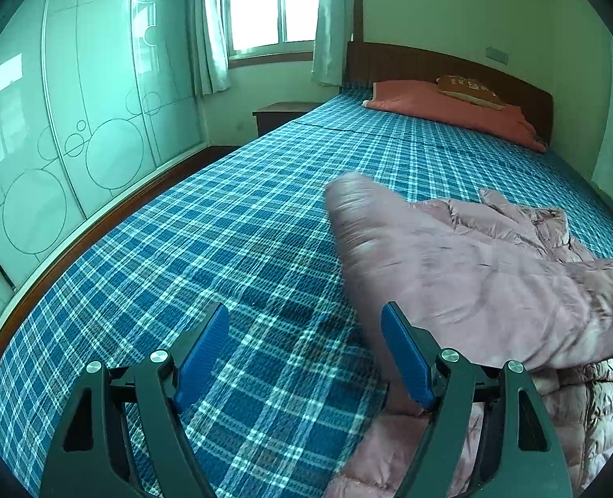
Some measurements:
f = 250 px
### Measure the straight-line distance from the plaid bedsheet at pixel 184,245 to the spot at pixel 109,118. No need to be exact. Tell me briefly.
It comes to 65 inches.

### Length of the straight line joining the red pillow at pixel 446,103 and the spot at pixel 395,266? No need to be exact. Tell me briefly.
My estimate is 46 inches.

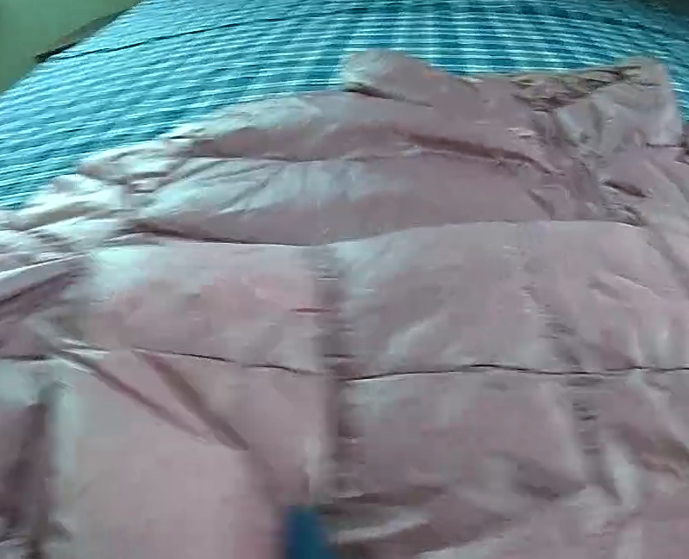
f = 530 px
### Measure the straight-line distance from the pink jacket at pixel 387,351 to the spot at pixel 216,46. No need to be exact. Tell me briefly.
It comes to 20 inches.

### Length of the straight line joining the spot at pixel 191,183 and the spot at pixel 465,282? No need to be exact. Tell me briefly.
My estimate is 5 inches.

